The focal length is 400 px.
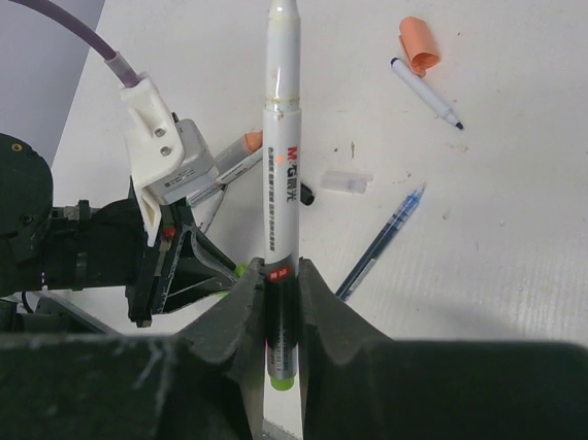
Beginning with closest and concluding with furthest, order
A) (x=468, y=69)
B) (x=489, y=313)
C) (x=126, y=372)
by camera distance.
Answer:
(x=126, y=372)
(x=489, y=313)
(x=468, y=69)

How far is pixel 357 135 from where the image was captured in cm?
33.8

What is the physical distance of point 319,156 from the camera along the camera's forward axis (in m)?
0.356

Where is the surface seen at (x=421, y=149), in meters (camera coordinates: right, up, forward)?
(0.095, 0.052, 0.301)

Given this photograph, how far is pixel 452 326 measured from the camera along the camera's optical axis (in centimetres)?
26.0

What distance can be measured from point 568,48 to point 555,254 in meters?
0.134

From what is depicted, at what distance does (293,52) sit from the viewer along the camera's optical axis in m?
0.091

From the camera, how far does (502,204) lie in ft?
0.852

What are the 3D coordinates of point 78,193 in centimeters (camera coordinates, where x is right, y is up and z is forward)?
(-33.4, 4.2, 61.3)

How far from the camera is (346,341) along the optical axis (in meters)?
0.075

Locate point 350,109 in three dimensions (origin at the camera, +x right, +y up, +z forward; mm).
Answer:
(49, 96, 348)

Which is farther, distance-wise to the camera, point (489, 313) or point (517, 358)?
point (489, 313)

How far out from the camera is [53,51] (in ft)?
2.447

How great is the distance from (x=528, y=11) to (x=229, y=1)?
34.9 centimetres

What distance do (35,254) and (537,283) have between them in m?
0.292

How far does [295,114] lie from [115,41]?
2.292ft

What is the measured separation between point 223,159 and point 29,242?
0.228 metres

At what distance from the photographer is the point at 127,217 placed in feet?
0.888

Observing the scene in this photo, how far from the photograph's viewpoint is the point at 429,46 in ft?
0.984

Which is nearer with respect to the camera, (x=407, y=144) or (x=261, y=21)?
(x=407, y=144)

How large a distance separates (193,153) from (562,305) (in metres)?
0.228

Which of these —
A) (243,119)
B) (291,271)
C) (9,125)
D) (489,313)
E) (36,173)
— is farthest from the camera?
(9,125)

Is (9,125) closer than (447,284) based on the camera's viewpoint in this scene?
No
